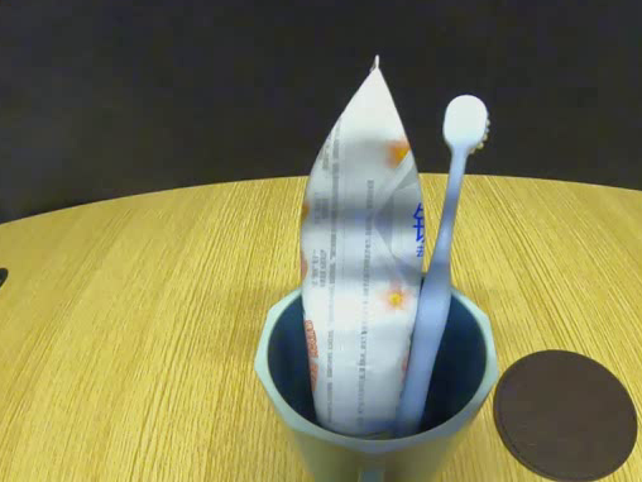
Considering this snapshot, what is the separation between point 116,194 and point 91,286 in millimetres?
136

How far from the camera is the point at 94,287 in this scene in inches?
13.15

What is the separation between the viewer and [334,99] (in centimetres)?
34.3

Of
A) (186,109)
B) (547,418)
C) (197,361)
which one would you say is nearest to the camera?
(547,418)

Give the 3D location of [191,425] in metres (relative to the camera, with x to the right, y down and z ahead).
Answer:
(-0.082, 0.122, 0.212)

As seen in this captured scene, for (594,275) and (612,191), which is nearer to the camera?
(594,275)

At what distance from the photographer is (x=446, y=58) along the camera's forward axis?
1.004 feet

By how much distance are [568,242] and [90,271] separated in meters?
0.46

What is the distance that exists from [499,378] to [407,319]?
0.14 metres

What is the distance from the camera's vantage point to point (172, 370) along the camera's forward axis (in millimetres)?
250

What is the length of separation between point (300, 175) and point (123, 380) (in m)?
0.27

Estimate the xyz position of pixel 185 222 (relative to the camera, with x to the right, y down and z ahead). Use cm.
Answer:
(-13.8, -2.7, 40.0)

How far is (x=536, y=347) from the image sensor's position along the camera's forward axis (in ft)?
0.77

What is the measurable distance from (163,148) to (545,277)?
0.37 metres

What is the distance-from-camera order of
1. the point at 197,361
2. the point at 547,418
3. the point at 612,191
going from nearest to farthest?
the point at 547,418, the point at 197,361, the point at 612,191

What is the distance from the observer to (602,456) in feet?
0.52

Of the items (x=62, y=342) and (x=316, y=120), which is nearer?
(x=62, y=342)

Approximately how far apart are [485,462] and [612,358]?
13.3 cm

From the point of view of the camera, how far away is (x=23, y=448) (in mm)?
197

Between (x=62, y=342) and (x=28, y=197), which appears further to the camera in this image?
(x=28, y=197)

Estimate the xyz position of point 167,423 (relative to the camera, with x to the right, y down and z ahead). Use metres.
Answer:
(-0.099, 0.122, 0.214)

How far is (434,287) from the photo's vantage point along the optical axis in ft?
0.41

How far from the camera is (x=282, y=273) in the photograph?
320 millimetres
